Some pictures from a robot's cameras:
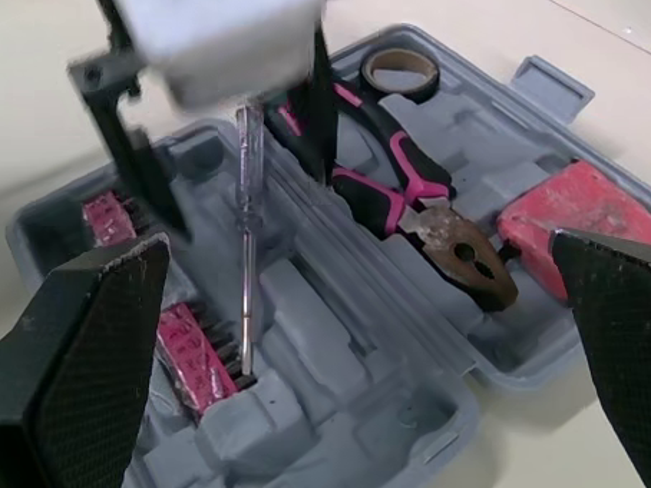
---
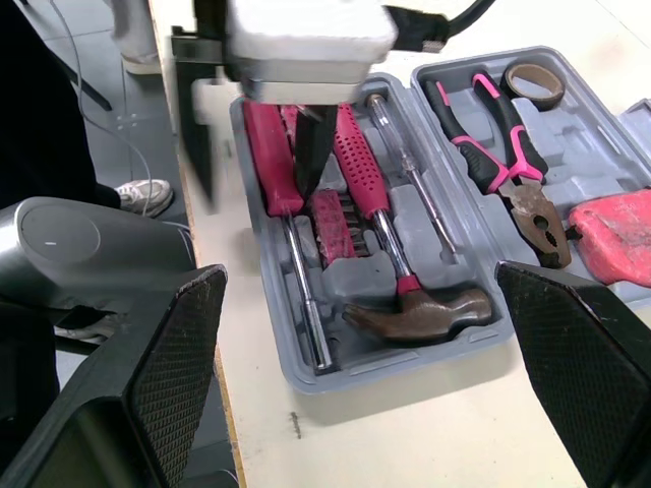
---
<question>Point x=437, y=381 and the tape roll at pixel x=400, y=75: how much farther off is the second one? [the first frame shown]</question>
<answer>About 106 millimeters further away.</answer>
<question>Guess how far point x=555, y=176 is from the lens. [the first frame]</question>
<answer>It's roughly 255 millimeters from the lens.</answer>
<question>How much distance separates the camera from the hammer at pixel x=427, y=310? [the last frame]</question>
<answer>That's 201 millimeters.</answer>
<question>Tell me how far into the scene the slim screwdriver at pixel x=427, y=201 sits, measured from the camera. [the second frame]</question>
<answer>Roughly 236 millimeters.</answer>
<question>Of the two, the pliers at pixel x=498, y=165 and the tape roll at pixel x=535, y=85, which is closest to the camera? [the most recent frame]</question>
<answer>The pliers is closer to the camera.</answer>
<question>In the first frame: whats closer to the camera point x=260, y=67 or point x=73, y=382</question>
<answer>That's point x=73, y=382.</answer>
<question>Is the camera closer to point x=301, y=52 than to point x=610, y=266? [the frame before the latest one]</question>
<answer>No.</answer>
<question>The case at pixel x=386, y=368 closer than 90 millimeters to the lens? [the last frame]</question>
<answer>No.</answer>
